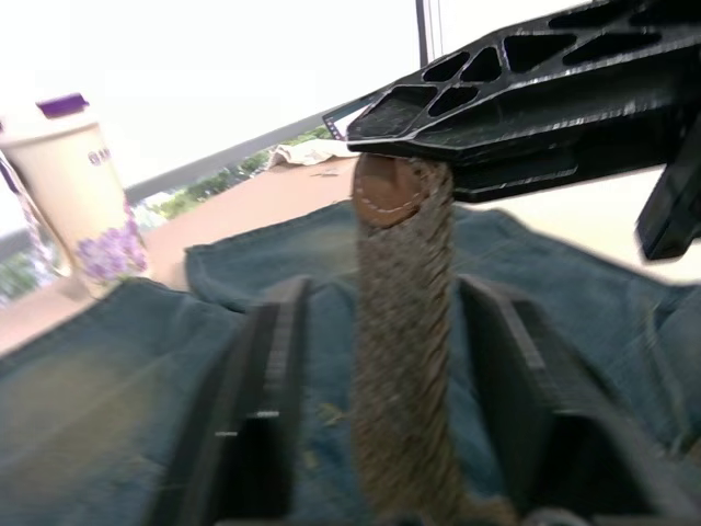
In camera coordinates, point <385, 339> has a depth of 10 cm.
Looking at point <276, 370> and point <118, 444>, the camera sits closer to point <276, 370>.
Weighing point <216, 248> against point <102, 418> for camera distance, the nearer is point <102, 418>.
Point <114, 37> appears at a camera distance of 69 cm.
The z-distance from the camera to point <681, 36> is 7 cm.
